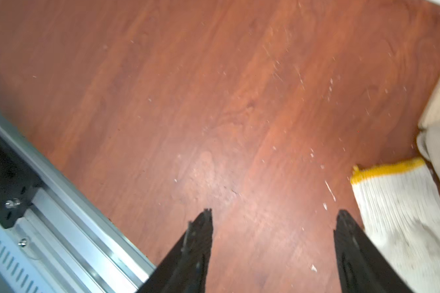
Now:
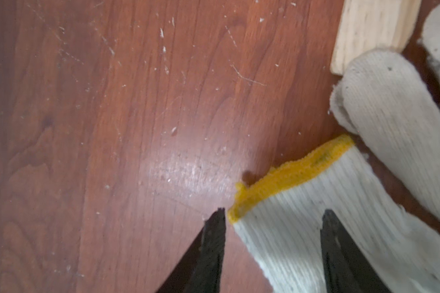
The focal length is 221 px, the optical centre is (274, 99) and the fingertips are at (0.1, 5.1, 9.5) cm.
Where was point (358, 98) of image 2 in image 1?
[433, 142]
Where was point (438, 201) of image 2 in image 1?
out of view
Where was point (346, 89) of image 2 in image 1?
[428, 136]
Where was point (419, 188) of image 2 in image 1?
out of view
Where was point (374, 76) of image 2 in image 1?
out of view
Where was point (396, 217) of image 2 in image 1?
out of view
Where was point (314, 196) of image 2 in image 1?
[401, 181]
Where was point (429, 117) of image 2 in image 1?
out of view
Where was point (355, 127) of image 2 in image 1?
[429, 155]
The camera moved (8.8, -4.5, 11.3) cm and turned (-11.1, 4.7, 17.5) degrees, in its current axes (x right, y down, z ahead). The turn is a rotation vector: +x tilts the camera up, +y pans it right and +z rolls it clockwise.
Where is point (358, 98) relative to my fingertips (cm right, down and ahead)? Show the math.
In image 1: (433, 142)
Lens distortion: small
With the camera's turn undone = (433, 142) rotated by (11.1, -4.7, -17.5) degrees = (406, 54)
Shift in x = 406 - 358 = 48 px
Pixels from centre = 406 - 274 = 132 px
Depth = (focal length * move right - pixels from centre * move ahead) / shift = (221 * 8.8 - 132 * 11.3) / 48 = (1944.8 - 1491.6) / 48 = 453.2 / 48 = 9.4 cm
Right of the camera = (x - centre x) * depth / focal length = (358 - 274) * 9.4 / 221 = 3.6 cm
Down from the camera = (y - centre y) * depth / focal length = (98 - 99) * 9.4 / 221 = 0.0 cm
From the fingertips = (right, down, depth) - fingertips = (3.6, 0.0, 9.4) - (0.1, 5.1, 9.5) = (3.5, -5.1, -0.1) cm
Between the fingers? no
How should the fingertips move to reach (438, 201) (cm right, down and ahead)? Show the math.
In image 1: out of view, so can't triangulate
Estimated depth: about 9.6 cm
Right of the camera: about 7.1 cm
Down from the camera: about 4.2 cm
From the fingertips = (right, down, depth) - fingertips = (7.1, 4.2, 9.6) - (0.1, 5.1, 9.5) = (7.0, -0.9, 0.1) cm
Between the fingers? no
